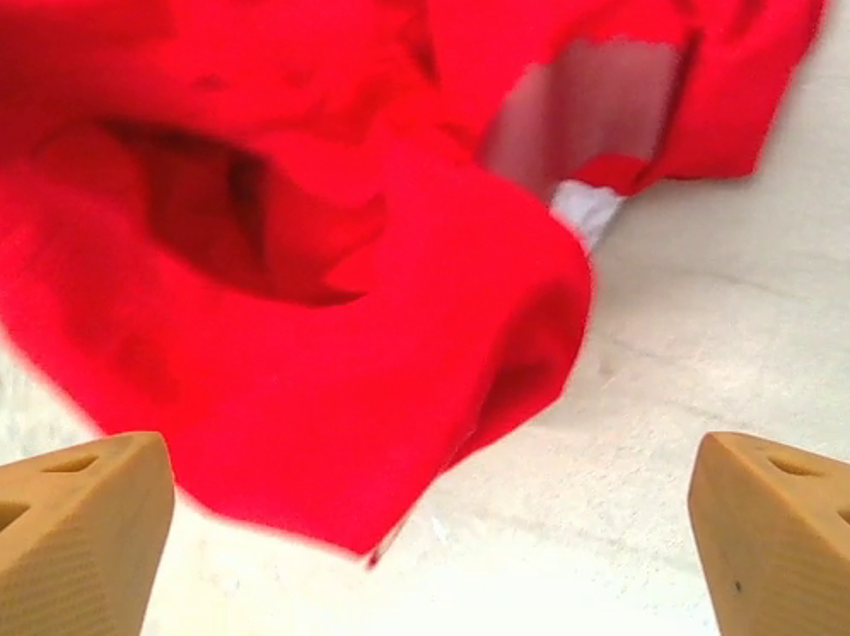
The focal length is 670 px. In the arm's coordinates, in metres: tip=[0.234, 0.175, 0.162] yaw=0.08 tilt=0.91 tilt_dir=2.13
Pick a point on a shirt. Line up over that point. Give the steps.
Shirt: pixel (311, 159)
Spot straight below the gripper: (672, 450)
Gap right in the image ≈ -0.090 m
Gap up in the image ≈ 0.092 m
Image right, in the arm's axes = (cos(yaw), sin(yaw)) = (cos(0.08), sin(0.08)) = (0.997, 0.080)
Image up, in the arm's axes = (-sin(yaw), cos(yaw)) = (-0.080, 0.997)
Move = gap right × image right + gap up × image up = -0.090 × (0.997, 0.080) + 0.092 × (-0.080, 0.997) = (-0.097, 0.085) m
Target = tip + move = (0.234, 0.175) + (-0.097, 0.085) = (0.137, 0.260) m
Distance to move = √((-0.097)² + 0.085²) = 0.129 m
Already lined up (within 0.02 m)? 0.129 ≥ 0.02, so no
